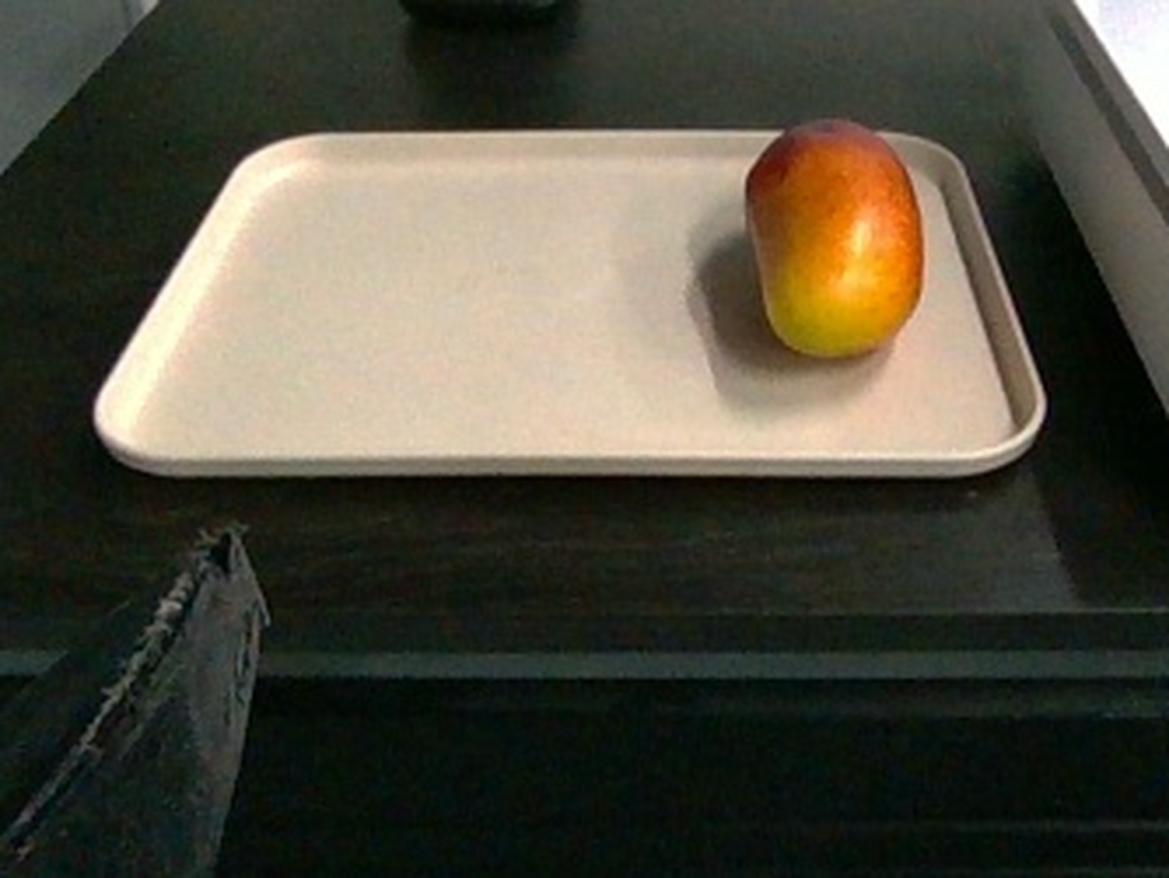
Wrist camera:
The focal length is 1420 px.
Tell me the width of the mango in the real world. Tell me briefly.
About 2.3 inches, judging by the image.
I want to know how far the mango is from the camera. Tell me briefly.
Somewhere near 18.4 inches.
